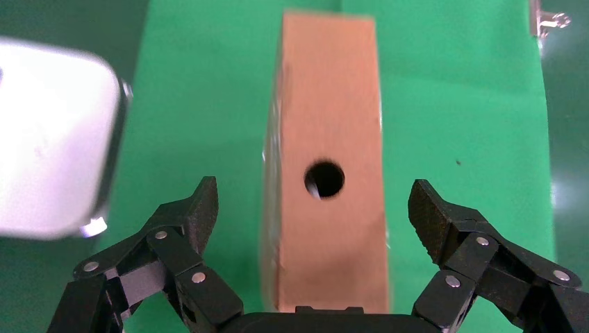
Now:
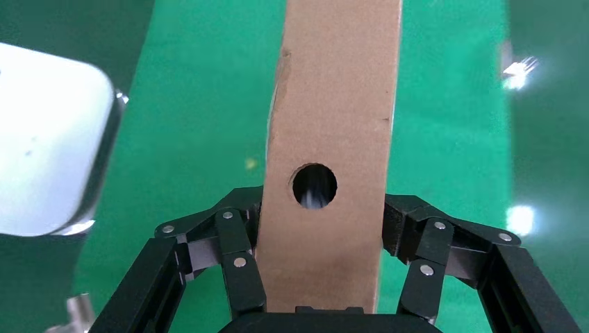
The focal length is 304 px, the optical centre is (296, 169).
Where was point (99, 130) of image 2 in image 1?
[105, 125]
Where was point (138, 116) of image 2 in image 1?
[143, 106]
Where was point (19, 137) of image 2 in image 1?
[24, 138]
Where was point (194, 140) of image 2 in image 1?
[205, 128]
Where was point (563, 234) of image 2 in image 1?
out of view
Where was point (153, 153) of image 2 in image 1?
[164, 145]
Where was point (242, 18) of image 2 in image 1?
out of view
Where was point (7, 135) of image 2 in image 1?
[12, 137]
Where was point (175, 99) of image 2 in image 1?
[182, 86]
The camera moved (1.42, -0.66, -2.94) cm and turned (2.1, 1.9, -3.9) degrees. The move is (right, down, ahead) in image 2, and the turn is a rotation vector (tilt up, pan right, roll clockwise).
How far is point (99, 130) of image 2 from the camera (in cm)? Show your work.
Same point in image 1: (105, 125)
Lens distortion: small
With the camera's turn undone = (105, 125) rotated by (-2.1, -1.9, 3.9) degrees = (95, 122)
Parallax in y = 122 - 130 = -8 px, too small to triangulate
Estimated depth ~ 42.5 cm
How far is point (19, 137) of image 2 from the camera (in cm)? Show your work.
Same point in image 1: (24, 138)
Lens distortion: small
With the camera's turn undone = (24, 138) rotated by (-2.1, -1.9, 3.9) degrees = (9, 129)
Parallax in x = 9 - 19 = -10 px
Pixels from centre = 9 - 296 = -287 px
Depth = (focal length * move right - pixels from centre * move ahead) / parallax = (304 * 1.42 - (-287) * (-2.94)) / (-10) = (431.68 - 843.78) / (-10) = -412.1 / (-10) = 41.2 cm
